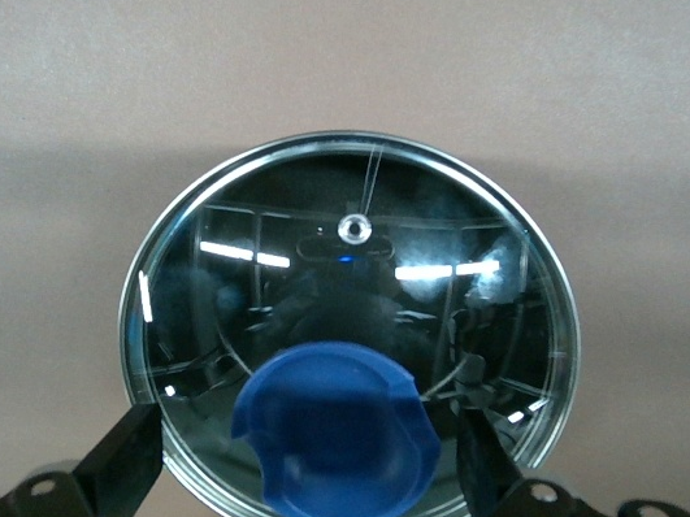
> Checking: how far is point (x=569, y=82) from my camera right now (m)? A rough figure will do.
~0.24 m
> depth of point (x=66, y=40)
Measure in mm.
~245 mm
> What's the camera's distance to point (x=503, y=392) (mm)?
~191 mm
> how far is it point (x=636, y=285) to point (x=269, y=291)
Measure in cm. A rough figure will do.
~19 cm
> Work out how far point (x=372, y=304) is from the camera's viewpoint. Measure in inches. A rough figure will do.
~7 in
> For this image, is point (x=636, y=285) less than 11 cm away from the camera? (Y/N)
N
